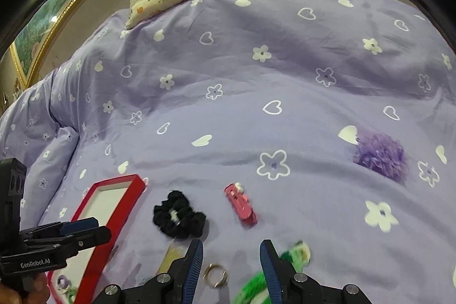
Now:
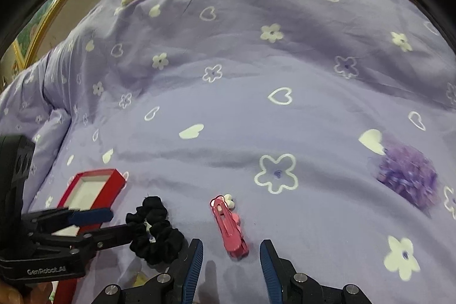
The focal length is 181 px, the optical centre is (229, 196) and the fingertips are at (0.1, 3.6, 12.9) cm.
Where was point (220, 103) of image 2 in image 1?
[223, 116]
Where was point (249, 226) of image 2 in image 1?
[256, 204]
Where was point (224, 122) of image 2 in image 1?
[228, 131]
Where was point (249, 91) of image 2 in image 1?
[246, 105]
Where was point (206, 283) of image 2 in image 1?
[227, 248]
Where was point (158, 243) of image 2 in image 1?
[186, 220]
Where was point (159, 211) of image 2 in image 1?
[183, 199]
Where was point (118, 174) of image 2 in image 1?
[140, 179]
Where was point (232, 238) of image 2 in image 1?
[244, 213]
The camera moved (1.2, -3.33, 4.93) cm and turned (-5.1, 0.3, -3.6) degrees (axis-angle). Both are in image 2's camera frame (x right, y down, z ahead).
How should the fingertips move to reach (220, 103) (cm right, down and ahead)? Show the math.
Match in image 1: (223, 116)
Lens distortion: too large to triangulate
Depth by eye ≈ 25.4 cm
Right of the camera ≈ -1.4 cm
Down from the camera ≈ -14.5 cm
From the fingertips = (right, down, depth) - fingertips = (-1.4, -14.5, 25.4) - (0.1, 3.6, 12.9) = (-1.5, -18.1, 12.5) cm
Between the fingers? no
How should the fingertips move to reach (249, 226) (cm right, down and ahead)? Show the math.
Match in image 1: (256, 204)
Lens distortion: small
With the camera's turn undone = (256, 204) rotated by (5.1, -0.3, 3.6) degrees = (255, 190)
Parallax in y = 190 - 226 = -36 px
Pixels from centre = 190 - 196 = -6 px
Depth = (focal length × move down - pixels from centre × move ahead) / parallax = (181 × (-3.33) - (-6) × 4.93) / (-36) = (-602.73 - (-29.58)) / (-36) = -573.15 / (-36) = 15.9 cm
Right of the camera = (x - centre x) × depth / focal length = (249 - 229) × 15.9 / 181 = 1.8 cm
Down from the camera = (y - centre y) × depth / focal length = (226 - 196) × 15.9 / 181 = 2.6 cm
From the fingertips = (right, down, depth) - fingertips = (1.8, 2.6, 15.9) - (0.1, 3.6, 12.9) = (1.7, -1.0, 3.0) cm
Between the fingers? no
